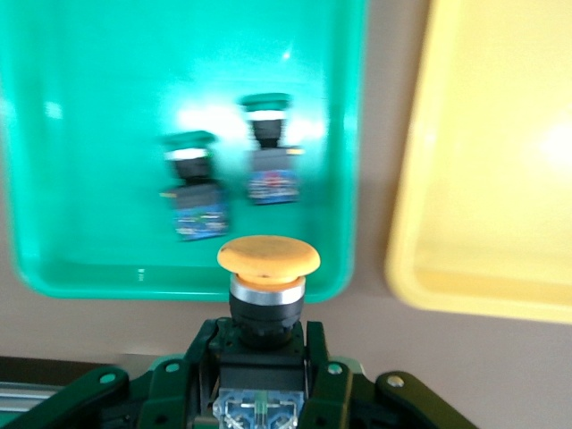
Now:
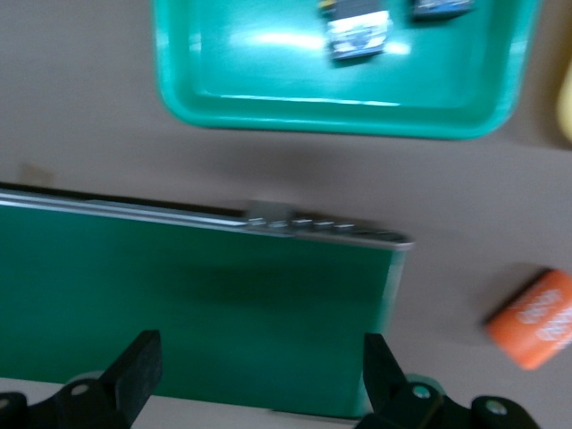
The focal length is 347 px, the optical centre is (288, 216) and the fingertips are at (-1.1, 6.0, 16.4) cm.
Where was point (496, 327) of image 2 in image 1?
out of view
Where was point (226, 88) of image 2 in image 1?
[93, 255]
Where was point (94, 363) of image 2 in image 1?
out of view
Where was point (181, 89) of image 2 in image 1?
[45, 265]
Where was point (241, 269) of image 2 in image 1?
out of view
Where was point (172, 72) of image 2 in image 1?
[34, 252]
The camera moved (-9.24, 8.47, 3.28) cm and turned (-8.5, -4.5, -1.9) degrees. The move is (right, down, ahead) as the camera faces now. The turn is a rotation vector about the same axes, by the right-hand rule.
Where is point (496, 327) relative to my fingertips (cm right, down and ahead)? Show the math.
Match in image 1: out of view, so can't triangulate
Estimated depth ≈ 30.7 cm
Right of the camera ≈ 18.6 cm
Down from the camera ≈ 10.0 cm
From the fingertips = (right, down, depth) - fingertips = (18.6, 10.0, 30.7) - (-1.1, 6.0, 16.4) = (19.7, 4.0, 14.3) cm
If I closed now, would that point be between the fingertips? no
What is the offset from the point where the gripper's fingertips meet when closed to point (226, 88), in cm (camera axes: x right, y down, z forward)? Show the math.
Match in image 1: (93, 255)
Lens distortion: small
With the camera's turn undone = (93, 255) rotated by (8.5, 4.5, 1.9) degrees = (128, 197)
Shift in y = 197 - 88 = 109 px
Pixels from centre = 197 - 216 = -19 px
Depth = (focal length · move down - pixels from centre · move ahead) / shift = (347 · 8.47 - (-19) · 3.28) / 109 = (2939.09 - (-62.32)) / 109 = 3001.41 / 109 = 27.5 cm
Right of the camera = (x - centre x) · depth / focal length = (226 - 288) · 27.5 / 347 = -4.9 cm
Down from the camera = (y - centre y) · depth / focal length = (88 - 216) · 27.5 / 347 = -10.1 cm
From the fingertips = (right, down, depth) - fingertips = (-4.9, -10.1, 27.5) - (-1.1, 6.0, 16.4) = (-3.8, -16.1, 11.1) cm
If I closed now, would that point be between the fingertips? no
